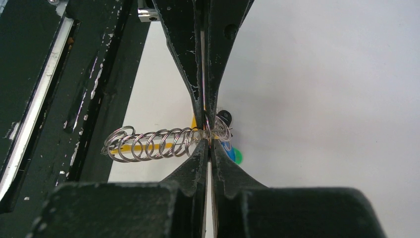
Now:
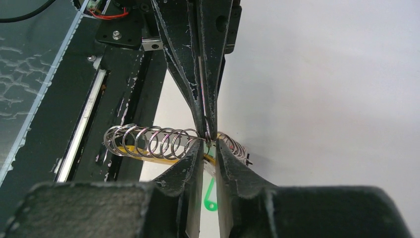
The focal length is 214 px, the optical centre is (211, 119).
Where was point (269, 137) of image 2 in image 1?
[251, 114]
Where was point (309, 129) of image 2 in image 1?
[288, 110]
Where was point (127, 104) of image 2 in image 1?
[101, 65]
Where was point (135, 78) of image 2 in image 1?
[111, 35]
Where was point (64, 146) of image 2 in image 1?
[21, 108]
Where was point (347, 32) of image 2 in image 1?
[334, 16]
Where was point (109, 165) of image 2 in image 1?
[80, 133]
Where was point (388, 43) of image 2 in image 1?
[366, 33]
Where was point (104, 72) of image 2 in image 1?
[71, 21]
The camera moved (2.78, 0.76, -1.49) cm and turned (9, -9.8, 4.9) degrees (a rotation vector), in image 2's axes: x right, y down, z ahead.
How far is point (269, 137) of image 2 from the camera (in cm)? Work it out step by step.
In image 1: (251, 114)
Lens distortion: small
With the camera's turn undone = (251, 114) rotated by (-9, 9.8, -4.9) degrees = (292, 143)
Disparity in x = 292 - 269 = 23 px
Pixels from centre = 292 - 211 = 81 px
Depth = (focal length * move right - pixels from centre * move ahead) / disparity = (214 * 2.78 - 81 * (-1.49)) / 23 = (594.92 - (-120.69)) / 23 = 715.61 / 23 = 31.1 cm
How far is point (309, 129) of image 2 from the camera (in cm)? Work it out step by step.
In image 1: (288, 110)
Lens distortion: small
With the camera's turn undone = (288, 110) rotated by (-9, 9.8, -4.9) degrees = (333, 136)
Disparity in x = 333 - 309 = 24 px
Pixels from centre = 333 - 211 = 122 px
Depth = (focal length * move right - pixels from centre * move ahead) / disparity = (214 * 2.78 - 122 * (-1.49)) / 24 = (594.92 - (-181.78)) / 24 = 776.7 / 24 = 32.4 cm
